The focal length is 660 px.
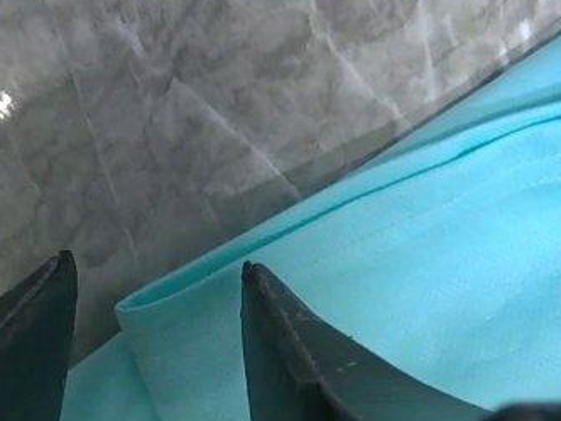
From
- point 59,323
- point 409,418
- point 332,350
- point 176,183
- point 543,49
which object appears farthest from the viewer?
point 543,49

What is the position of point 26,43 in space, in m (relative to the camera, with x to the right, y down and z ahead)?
(-0.059, -0.039, 0.146)

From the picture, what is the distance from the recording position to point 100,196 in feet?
0.52

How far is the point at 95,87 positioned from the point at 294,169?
0.180 ft

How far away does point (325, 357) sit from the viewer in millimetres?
92

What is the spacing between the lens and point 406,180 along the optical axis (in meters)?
0.17

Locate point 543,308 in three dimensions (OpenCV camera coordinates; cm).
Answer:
(7.1, 2.7, 19.4)

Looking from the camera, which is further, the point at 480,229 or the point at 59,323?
the point at 480,229

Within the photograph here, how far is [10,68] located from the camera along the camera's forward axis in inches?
5.75

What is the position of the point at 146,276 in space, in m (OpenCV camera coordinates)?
(-0.034, 0.017, 0.166)

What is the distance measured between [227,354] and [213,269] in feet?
0.07

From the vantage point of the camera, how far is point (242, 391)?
0.563 ft

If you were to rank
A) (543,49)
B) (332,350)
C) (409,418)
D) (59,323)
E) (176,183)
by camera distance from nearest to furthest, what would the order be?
1. (409,418)
2. (332,350)
3. (59,323)
4. (176,183)
5. (543,49)

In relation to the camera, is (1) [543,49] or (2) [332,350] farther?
(1) [543,49]

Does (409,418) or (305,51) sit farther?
(305,51)

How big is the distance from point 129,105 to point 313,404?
4.05 inches

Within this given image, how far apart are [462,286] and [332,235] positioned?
0.04 m

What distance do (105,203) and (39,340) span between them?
58 mm

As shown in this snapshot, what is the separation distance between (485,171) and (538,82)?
28mm

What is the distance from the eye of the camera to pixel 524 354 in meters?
0.20

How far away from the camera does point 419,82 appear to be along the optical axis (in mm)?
180

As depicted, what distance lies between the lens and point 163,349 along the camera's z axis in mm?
164

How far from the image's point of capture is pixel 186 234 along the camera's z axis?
0.17 m
